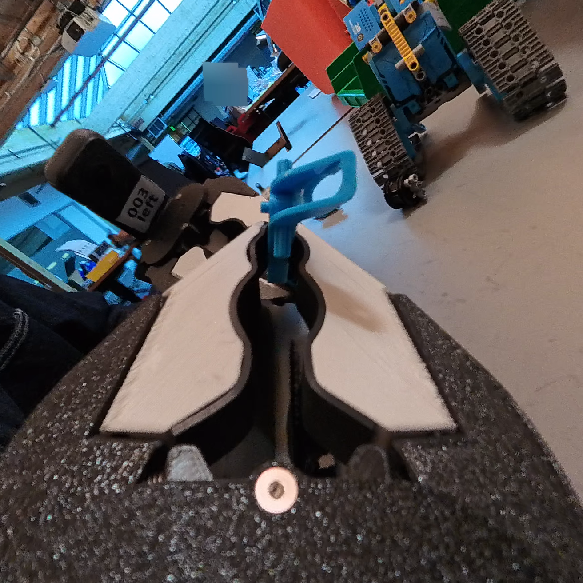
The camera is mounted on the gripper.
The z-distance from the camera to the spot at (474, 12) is 482 millimetres.
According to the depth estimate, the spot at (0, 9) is 3595 millimetres from the camera.
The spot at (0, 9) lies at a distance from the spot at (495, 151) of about 5607 millimetres.
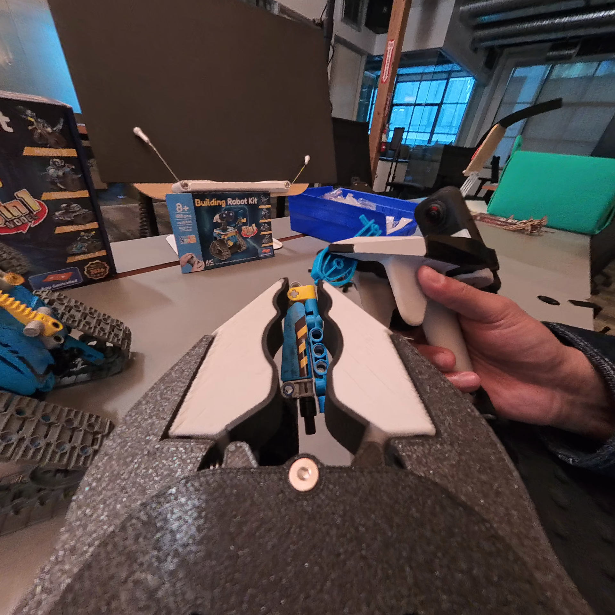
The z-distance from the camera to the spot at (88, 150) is 1099 millimetres.
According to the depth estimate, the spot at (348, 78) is 4716 millimetres from the camera.
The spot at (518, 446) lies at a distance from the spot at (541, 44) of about 7928 millimetres.
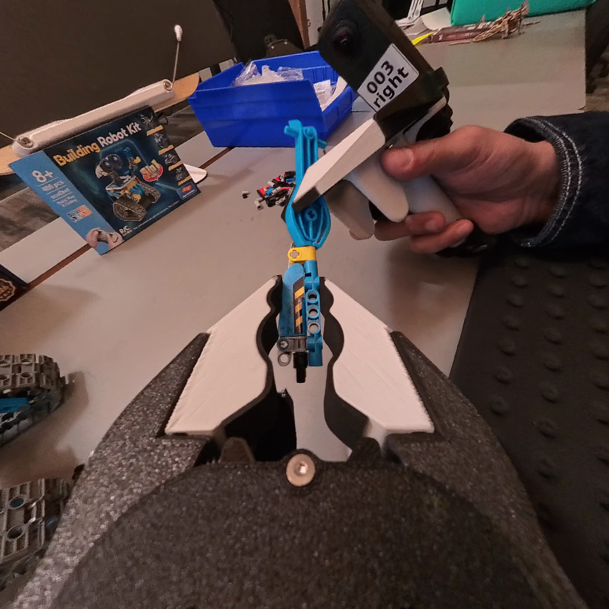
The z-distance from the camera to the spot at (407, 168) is 152 millimetres.
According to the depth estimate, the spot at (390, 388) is 73 millimetres from the camera.
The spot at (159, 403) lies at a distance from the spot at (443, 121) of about 265 millimetres.
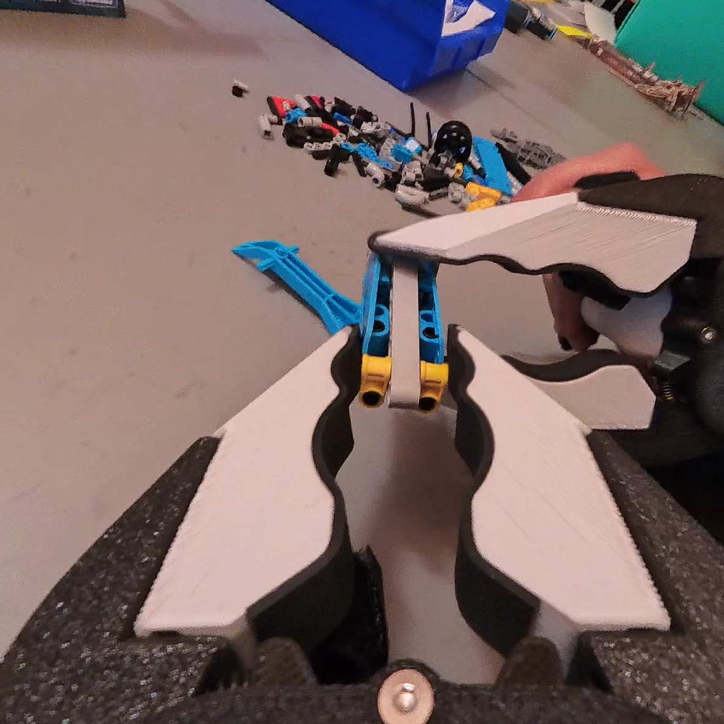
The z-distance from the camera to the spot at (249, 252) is 258 millimetres.
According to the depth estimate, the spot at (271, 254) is 250 millimetres from the camera.
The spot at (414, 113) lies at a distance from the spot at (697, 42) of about 1019 millimetres.
